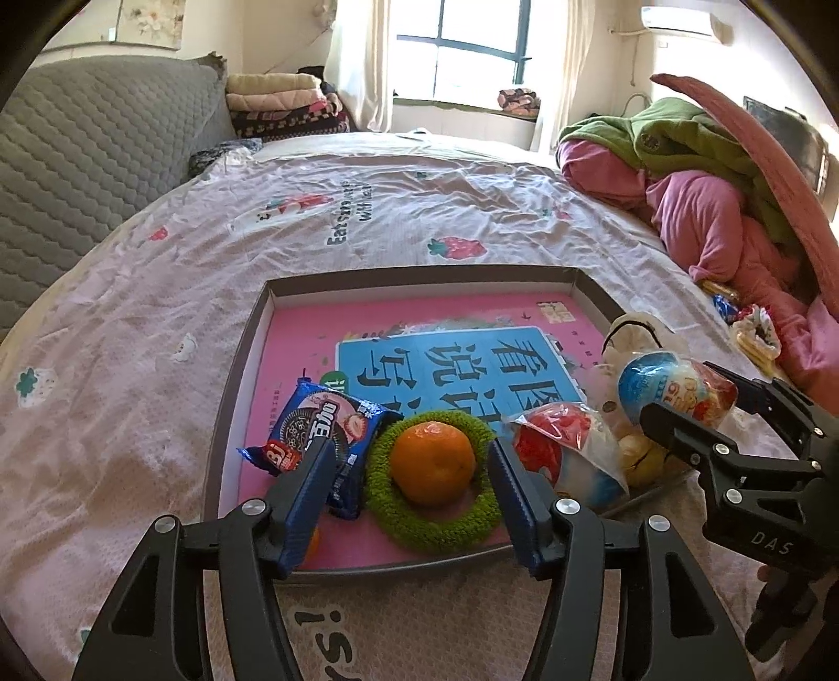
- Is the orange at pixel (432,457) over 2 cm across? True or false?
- True
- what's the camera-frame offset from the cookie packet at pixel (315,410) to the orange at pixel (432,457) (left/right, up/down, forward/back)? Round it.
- 6 cm to the right, 2 cm down, 2 cm back
